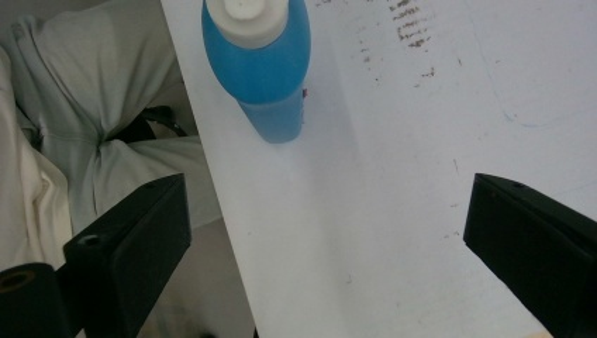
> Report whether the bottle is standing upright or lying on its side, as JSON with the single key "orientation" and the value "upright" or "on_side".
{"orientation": "upright"}
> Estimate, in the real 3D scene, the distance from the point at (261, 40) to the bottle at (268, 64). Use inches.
The estimated distance from the bottle at (268, 64) to the point at (261, 40) is 0.6 in.
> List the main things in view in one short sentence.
A blue bottle with a pale cap, a marked table, a person's clothed legs and the dark gripper fingers are in view.
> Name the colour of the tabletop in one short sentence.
The tabletop is white.
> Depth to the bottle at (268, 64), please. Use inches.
As far as I can tell, the bottle at (268, 64) is 5.5 in from the camera.
